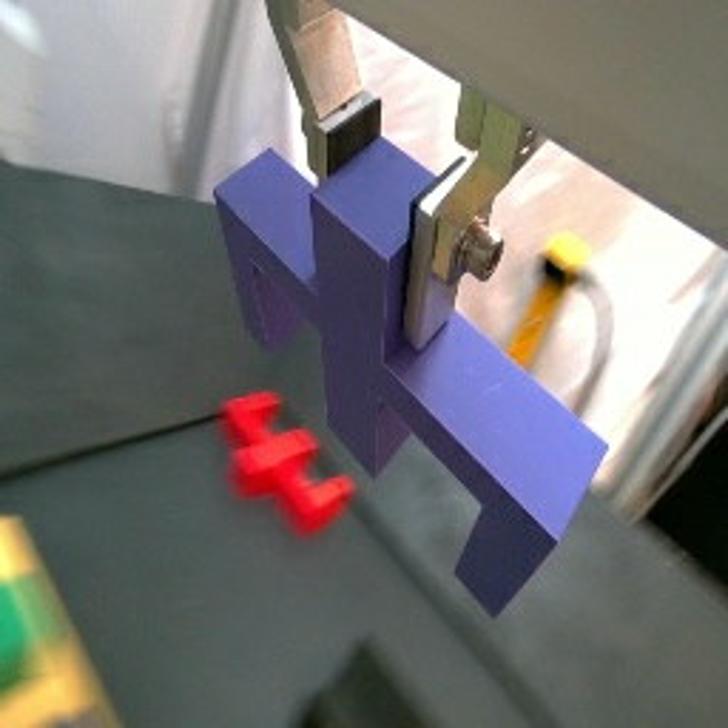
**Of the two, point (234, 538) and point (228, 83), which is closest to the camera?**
Point (234, 538).

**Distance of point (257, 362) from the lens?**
Around 61.9 centimeters.

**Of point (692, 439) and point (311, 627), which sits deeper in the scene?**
Point (692, 439).

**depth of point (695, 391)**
Around 50.9 centimeters.

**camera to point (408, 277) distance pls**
Around 12.7 centimeters.

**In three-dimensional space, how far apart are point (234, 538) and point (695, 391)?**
Around 52.8 centimeters.

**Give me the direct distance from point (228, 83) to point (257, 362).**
Around 52.0 centimeters.

